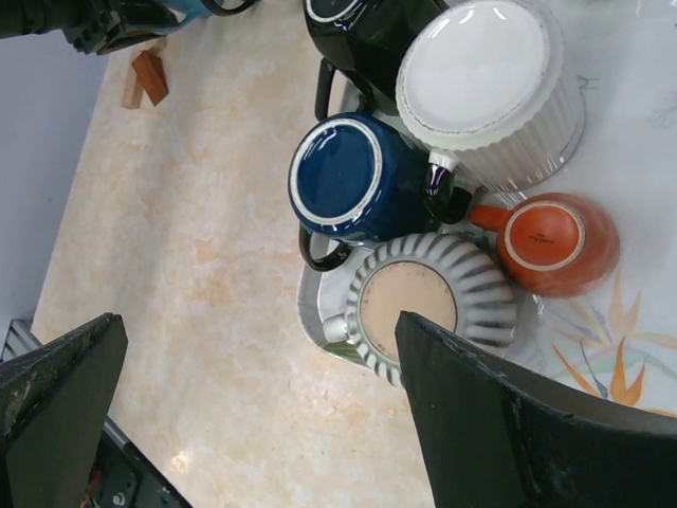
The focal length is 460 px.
Which way, left or right, is the correct direction to pan the camera to centre the tray at pixel (622, 341)? Answer: right
If this photo were rotated a quarter turn clockwise, which part would the mug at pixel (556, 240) end up in, bottom or top? Answer: bottom
